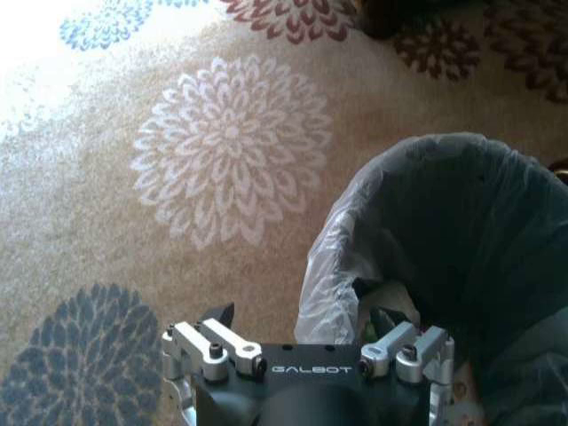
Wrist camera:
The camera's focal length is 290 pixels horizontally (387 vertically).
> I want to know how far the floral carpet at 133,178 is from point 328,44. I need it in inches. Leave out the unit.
25.2
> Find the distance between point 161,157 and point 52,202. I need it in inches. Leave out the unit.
10.4
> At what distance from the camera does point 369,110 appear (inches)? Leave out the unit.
29.8
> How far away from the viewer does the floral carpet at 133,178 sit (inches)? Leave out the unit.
28.0
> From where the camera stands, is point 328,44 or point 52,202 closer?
point 52,202
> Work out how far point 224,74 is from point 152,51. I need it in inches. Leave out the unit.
11.2
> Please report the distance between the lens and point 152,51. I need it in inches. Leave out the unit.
37.7
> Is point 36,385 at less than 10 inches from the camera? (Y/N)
N
